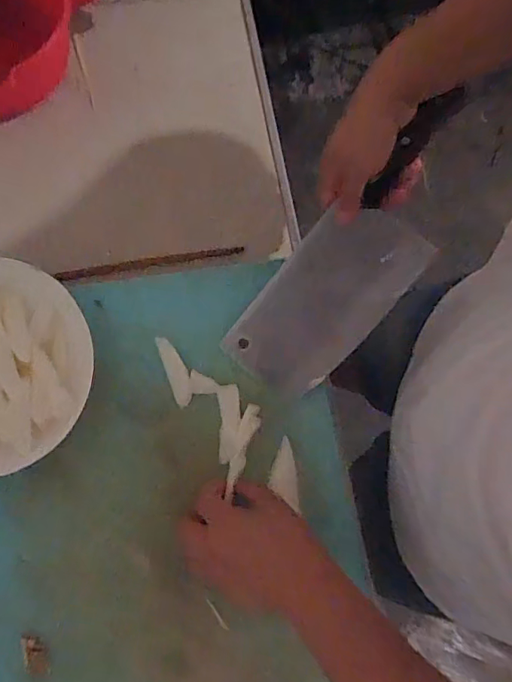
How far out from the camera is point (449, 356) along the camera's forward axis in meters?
0.458

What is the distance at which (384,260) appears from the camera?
0.465m

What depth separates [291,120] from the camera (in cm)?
128.0

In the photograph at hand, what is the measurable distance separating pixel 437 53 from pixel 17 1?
40.5 cm

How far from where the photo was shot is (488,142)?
435 millimetres

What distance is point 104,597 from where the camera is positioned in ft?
1.419

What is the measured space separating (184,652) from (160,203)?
0.450 metres

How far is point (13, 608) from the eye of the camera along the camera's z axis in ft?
1.368

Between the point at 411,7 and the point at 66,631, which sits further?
the point at 411,7

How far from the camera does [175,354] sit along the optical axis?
477 millimetres

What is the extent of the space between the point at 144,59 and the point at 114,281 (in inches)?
10.16

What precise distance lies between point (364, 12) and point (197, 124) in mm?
1153

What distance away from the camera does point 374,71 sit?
0.402 m

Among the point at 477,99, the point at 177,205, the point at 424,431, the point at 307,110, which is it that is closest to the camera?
the point at 477,99

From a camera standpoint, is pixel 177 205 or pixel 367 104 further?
pixel 177 205

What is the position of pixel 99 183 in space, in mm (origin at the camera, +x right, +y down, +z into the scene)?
(-183, -182, 539)

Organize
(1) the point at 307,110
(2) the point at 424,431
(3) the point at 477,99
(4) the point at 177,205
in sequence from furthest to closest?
(1) the point at 307,110 → (4) the point at 177,205 → (2) the point at 424,431 → (3) the point at 477,99

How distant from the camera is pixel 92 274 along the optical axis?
48.1cm

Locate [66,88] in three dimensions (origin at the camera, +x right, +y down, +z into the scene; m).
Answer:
(-0.211, -0.278, 0.509)

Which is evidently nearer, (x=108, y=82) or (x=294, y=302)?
(x=294, y=302)

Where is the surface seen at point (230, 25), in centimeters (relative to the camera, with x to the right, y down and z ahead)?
(-3.4, -35.6, 54.9)

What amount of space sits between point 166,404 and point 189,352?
5.4cm

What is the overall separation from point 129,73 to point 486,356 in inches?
17.75
